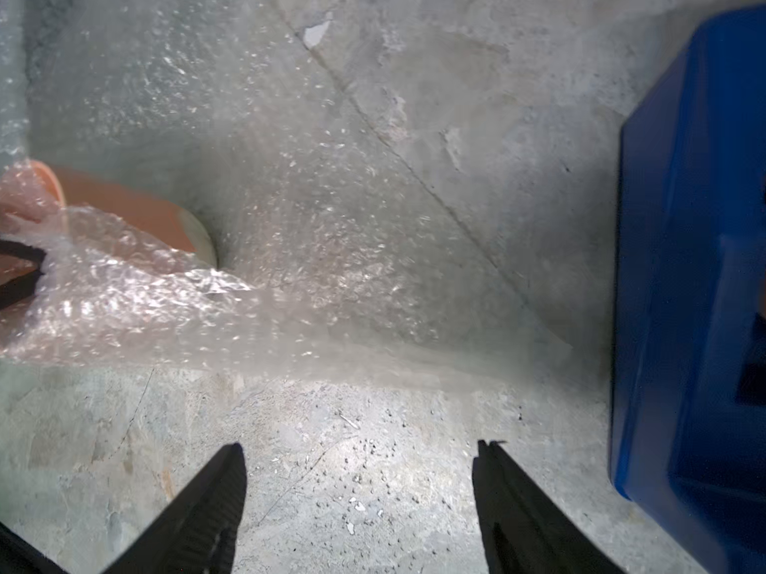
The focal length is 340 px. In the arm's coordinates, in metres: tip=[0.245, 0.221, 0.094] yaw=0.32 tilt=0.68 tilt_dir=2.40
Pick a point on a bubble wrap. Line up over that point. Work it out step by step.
Bubble wrap: pixel (279, 209)
Where the gripper would land: (416, 394)
Gap right in the image ≈ -0.088 m
Gap up in the image ≈ 0.104 m
Image right, in the arm's axes = (cos(yaw), sin(yaw)) = (cos(0.32), sin(0.32)) = (0.949, 0.315)
Image up, in the arm's axes = (-sin(yaw), cos(yaw)) = (-0.315, 0.949)
Move = gap right × image right + gap up × image up = -0.088 × (0.949, 0.315) + 0.104 × (-0.315, 0.949) = (-0.116, 0.071) m
New position = tip + move = (0.245, 0.221) + (-0.116, 0.071) = (0.129, 0.292) m
Length of the move = √((-0.116)² + 0.071²) = 0.136 m
Lined up before the move (within 0.02 m)? 0.136 ≥ 0.02, so no
